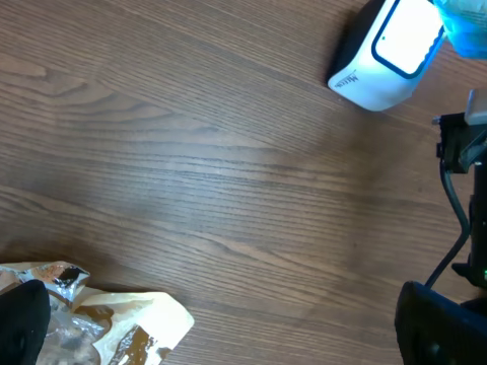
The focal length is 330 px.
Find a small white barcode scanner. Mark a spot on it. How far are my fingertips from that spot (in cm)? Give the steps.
Where the fingertips would meet: at (216, 300), depth ≈ 9.5 cm
Small white barcode scanner: at (392, 44), depth ≈ 36.6 cm
Forward = object depth − fingertip depth = 36.6 − 9.5 = 27.1 cm
Right of the fingertips ≈ 19.4 cm
Down from the fingertips ≈ -19.0 cm
Straight-line distance = √(forward² + right² + down²) = √(27.1² + 19.4² + (-19.0)²) = 38.4 cm
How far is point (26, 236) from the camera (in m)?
0.32
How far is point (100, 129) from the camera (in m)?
0.34
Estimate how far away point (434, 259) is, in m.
0.47
